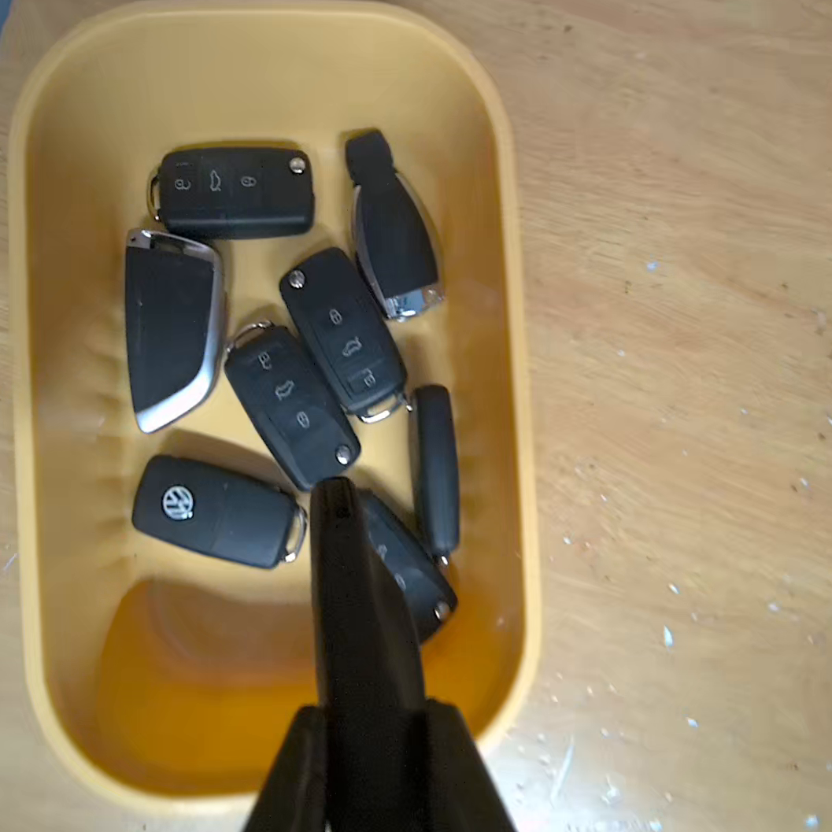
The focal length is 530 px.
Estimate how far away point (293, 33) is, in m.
0.194
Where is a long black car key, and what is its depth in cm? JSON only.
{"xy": [203, 508], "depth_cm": 21.7}
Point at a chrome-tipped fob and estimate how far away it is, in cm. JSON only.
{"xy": [177, 301], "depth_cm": 21.8}
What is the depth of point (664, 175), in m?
0.256
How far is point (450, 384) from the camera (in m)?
0.241
